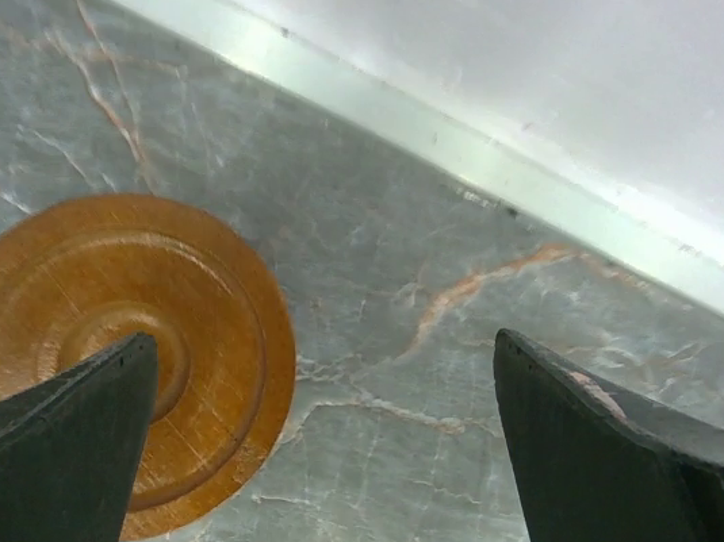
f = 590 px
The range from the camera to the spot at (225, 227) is 192 millimetres.
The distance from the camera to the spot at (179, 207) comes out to 189 millimetres.
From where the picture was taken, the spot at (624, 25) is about 168 millimetres away.
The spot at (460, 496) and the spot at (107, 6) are 217 millimetres apart.
